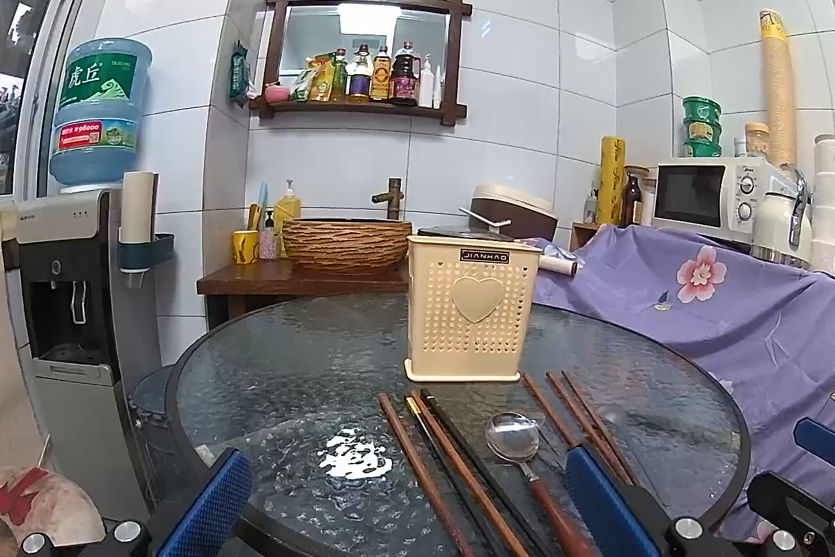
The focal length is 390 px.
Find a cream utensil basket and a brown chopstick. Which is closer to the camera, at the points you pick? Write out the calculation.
Cream utensil basket: at (472, 290), depth ≈ 40.7 cm
Brown chopstick: at (419, 465), depth ≈ 28.1 cm
Compare the depths: 28.1 < 40.7
Closer: brown chopstick
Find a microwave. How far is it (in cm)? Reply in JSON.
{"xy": [710, 197], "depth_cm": 82.9}
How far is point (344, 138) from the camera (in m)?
1.270
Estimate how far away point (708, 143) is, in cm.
87.0
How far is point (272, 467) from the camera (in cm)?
27.3
